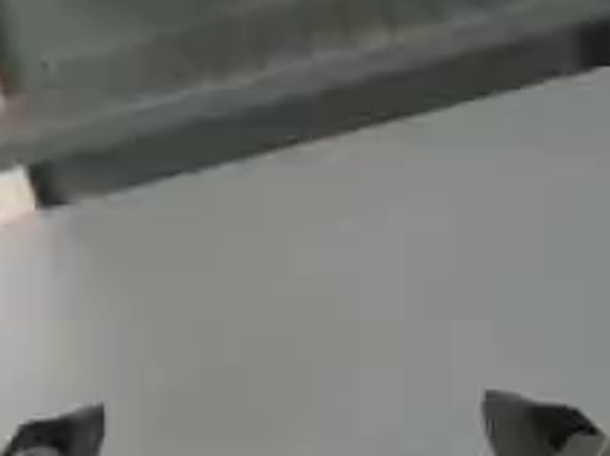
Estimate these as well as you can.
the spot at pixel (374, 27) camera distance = 1.2 m.
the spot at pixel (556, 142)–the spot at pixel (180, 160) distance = 1.0 m.
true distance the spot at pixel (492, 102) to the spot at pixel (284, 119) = 0.9 m.
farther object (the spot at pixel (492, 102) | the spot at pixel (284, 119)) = The spot at pixel (284, 119).
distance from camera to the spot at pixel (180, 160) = 1.5 m.
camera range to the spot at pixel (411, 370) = 0.4 m.
